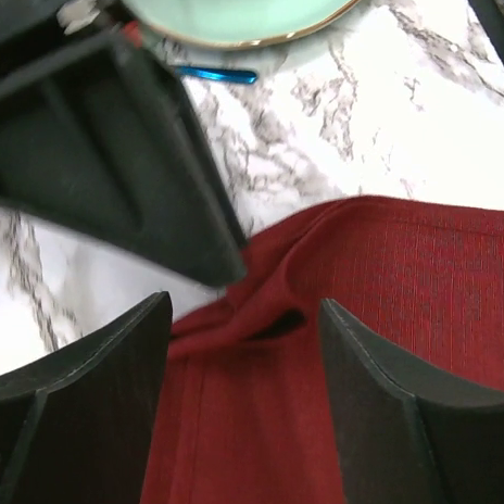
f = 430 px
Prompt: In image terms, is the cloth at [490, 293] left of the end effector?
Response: no

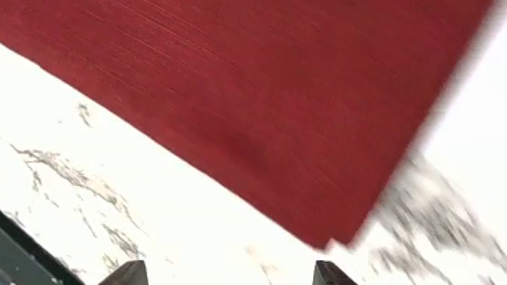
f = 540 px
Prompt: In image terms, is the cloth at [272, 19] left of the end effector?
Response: no

